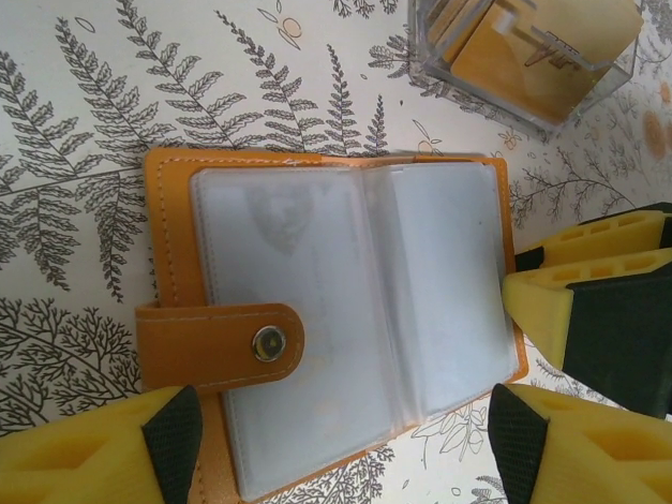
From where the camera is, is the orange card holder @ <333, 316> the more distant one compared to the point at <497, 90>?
No.
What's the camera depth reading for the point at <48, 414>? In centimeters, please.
Approximately 10.1 cm.
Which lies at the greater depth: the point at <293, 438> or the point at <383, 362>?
The point at <383, 362>.
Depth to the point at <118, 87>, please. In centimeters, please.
Approximately 11.8 cm.
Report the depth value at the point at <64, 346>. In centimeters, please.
Approximately 10.5 cm.
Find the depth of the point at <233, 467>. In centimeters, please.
Approximately 11.4 cm.
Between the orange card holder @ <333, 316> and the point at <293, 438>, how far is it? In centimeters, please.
Approximately 3.8 cm.
